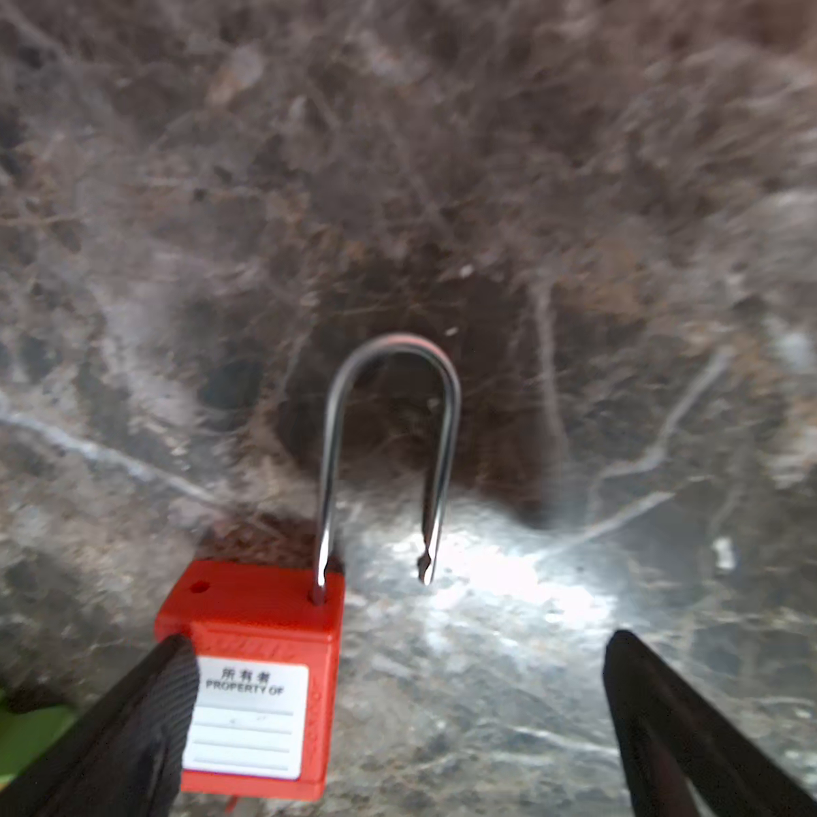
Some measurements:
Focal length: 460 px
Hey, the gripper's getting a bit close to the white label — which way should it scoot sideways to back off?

right

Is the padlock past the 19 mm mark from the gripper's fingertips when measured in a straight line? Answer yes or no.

yes

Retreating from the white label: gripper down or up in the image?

up

